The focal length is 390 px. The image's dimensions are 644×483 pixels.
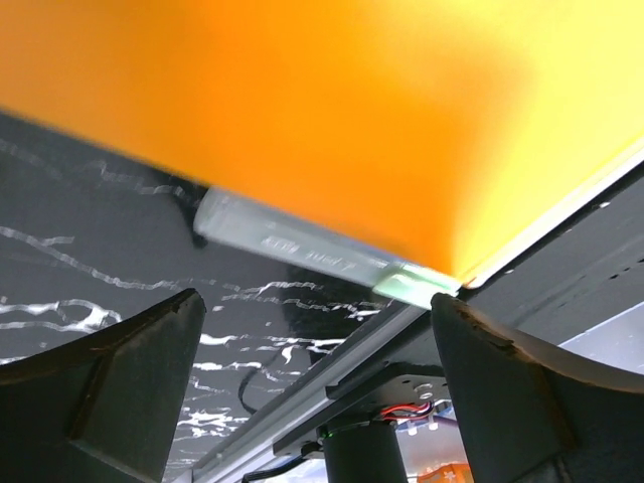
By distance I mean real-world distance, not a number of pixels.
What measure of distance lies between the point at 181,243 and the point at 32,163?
0.05 m

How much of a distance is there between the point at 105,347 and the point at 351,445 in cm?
26.3

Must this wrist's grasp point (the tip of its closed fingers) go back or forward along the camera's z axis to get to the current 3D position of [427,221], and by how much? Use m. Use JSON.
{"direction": "back", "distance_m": 0.030}

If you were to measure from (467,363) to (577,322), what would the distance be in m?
0.19

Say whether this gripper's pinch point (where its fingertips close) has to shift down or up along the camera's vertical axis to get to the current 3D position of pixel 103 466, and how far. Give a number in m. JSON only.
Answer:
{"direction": "down", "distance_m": 0.027}

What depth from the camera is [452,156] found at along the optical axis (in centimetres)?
10.5

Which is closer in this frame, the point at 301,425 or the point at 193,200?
the point at 193,200

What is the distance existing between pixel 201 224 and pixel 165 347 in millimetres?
39

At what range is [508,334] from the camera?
0.10m

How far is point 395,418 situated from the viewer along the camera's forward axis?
0.33m

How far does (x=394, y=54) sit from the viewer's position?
88 mm

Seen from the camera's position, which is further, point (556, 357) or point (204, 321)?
point (204, 321)

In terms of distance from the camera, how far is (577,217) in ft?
0.56

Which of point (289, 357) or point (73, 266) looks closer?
point (73, 266)

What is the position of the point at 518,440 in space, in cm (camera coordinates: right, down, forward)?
(4.2, 4.2, 8.4)

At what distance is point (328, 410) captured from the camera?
0.32 metres

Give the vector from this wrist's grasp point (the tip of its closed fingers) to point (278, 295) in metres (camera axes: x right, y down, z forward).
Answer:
(-0.019, 0.004, 0.034)

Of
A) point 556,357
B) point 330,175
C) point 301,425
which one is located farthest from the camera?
point 301,425

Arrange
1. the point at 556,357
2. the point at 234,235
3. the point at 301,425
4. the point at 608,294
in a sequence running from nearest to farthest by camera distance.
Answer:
the point at 556,357
the point at 234,235
the point at 608,294
the point at 301,425

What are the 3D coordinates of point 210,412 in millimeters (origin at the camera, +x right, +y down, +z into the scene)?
(-84, 124, 290)

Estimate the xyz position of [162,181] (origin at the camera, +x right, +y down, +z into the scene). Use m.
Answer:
(-0.051, -0.020, 0.124)

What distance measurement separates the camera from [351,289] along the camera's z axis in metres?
0.19

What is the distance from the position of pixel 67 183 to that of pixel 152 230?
3.0 centimetres

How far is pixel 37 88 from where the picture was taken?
8.3 centimetres

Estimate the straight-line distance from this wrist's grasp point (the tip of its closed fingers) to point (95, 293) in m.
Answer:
0.09

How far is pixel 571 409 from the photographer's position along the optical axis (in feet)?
0.22

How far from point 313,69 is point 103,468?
9.7 cm
